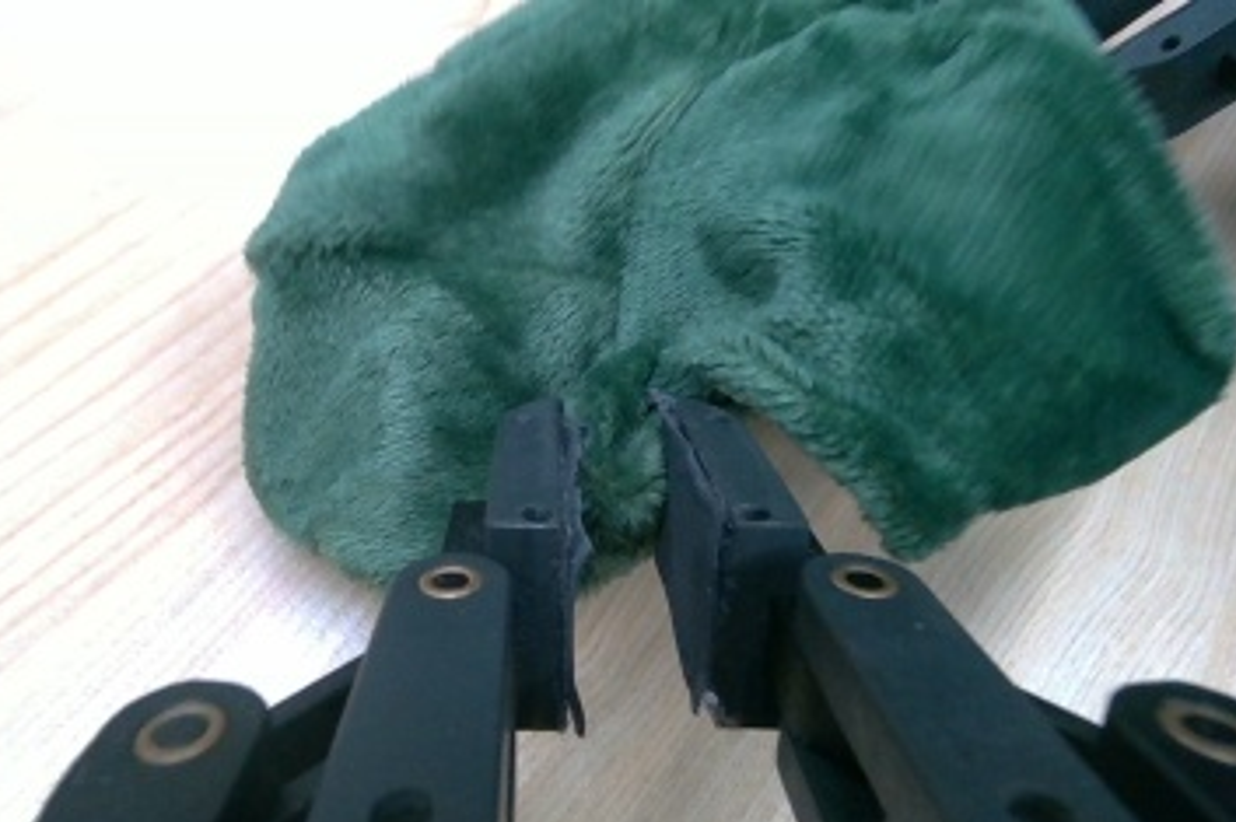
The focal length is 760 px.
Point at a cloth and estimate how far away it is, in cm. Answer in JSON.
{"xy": [817, 211], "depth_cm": 11.8}
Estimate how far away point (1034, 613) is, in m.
0.157
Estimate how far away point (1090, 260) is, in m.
0.112
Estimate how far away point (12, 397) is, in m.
0.163
